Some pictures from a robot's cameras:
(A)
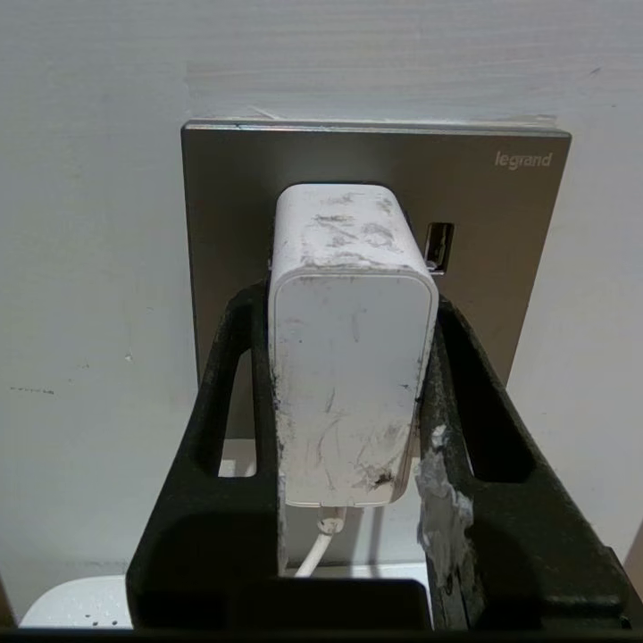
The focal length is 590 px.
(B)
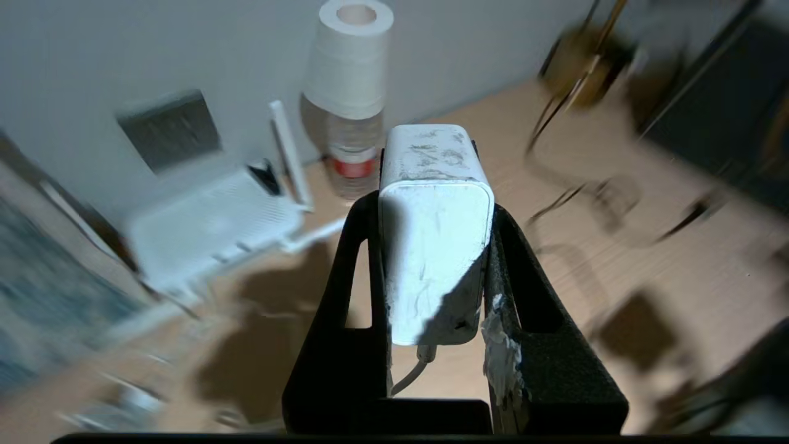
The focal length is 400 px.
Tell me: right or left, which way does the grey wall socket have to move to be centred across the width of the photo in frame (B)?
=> Right
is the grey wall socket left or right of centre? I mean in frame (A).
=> Right
